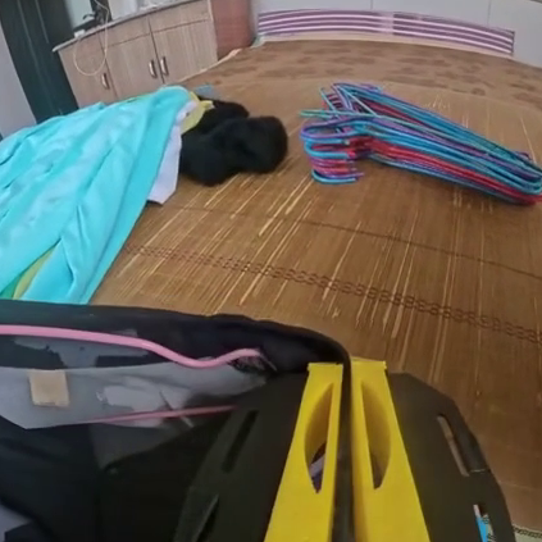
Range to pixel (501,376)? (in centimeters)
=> About 28.9 centimeters.
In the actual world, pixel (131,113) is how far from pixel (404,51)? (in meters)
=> 1.529 meters
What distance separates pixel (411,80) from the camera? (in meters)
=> Somewhere near 1.138 meters.
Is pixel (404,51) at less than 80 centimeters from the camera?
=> nope
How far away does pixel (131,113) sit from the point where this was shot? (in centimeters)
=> Depth: 69.4 centimeters.
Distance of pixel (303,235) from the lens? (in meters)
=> Its depth is about 0.493 meters.
